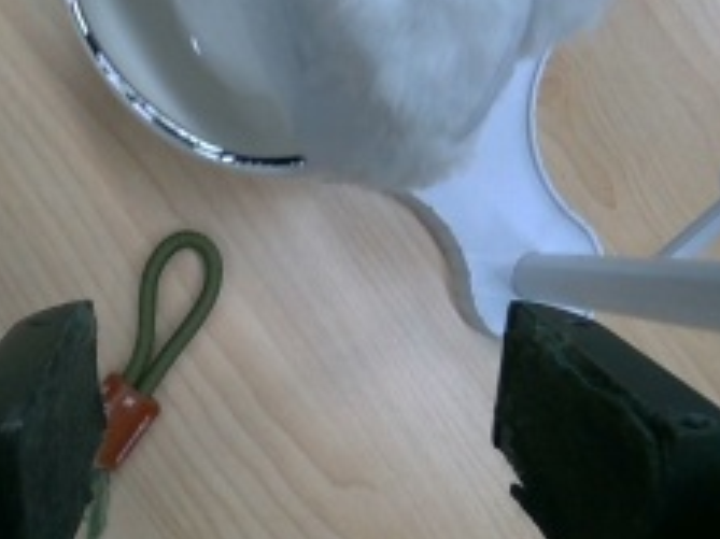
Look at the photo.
Input: Locate the fluff with one point. Don't guess: give skip if it isn't shown.
Output: <434, 37>
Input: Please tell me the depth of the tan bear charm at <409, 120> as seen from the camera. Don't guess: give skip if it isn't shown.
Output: skip
Input: Quick one: depth of the spot at pixel <524, 130>?
Output: 29.2 cm.
Input: Estimate the camera's range to the spot at pixel <398, 117>.
Output: 15.4 cm.
